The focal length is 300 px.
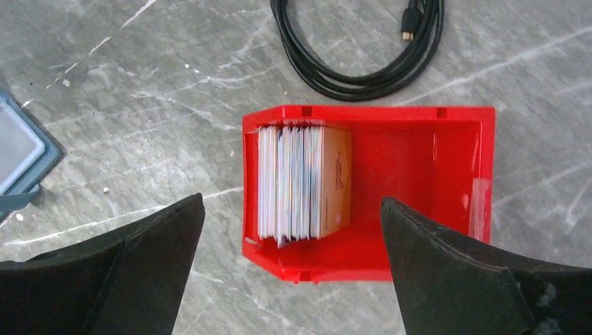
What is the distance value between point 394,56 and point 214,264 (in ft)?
0.84

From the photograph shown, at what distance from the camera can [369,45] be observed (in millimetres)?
276

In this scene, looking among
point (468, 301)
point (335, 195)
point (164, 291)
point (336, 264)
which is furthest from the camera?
point (335, 195)

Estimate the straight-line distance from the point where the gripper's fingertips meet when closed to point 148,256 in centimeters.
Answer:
6.8

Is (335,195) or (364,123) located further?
(335,195)

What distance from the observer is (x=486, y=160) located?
19.7 centimetres

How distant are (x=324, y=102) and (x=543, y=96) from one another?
0.644ft

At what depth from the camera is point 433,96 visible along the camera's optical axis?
0.901ft

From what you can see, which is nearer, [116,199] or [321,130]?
[321,130]

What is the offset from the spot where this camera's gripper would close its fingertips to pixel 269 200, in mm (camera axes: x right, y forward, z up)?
(-19, 84, -8)

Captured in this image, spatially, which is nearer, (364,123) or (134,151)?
(364,123)

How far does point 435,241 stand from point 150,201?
10.83 inches

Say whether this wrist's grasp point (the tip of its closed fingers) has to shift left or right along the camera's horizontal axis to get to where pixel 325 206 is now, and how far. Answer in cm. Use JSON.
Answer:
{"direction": "right", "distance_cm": 2.5}

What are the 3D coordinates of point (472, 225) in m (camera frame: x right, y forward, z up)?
(0.117, 0.205, -0.040)

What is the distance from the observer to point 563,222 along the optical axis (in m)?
0.27

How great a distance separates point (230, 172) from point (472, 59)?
0.25 metres

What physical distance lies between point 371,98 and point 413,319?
8.11 inches

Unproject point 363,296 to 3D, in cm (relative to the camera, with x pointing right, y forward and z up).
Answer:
(5.8, 28.4, -12.2)

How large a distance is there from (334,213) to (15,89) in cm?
33.3

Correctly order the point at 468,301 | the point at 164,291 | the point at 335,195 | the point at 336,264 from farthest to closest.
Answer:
the point at 335,195
the point at 336,264
the point at 164,291
the point at 468,301

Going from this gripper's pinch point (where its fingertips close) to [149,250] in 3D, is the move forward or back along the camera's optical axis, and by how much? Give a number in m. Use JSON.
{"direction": "back", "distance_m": 0.051}

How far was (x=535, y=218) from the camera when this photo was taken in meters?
0.27

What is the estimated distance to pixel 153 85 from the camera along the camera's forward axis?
288 mm

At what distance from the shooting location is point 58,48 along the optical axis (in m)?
0.29

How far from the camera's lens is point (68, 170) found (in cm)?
29.5

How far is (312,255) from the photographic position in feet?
0.77

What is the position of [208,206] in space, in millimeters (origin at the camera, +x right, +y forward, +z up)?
(-89, 289, -39)
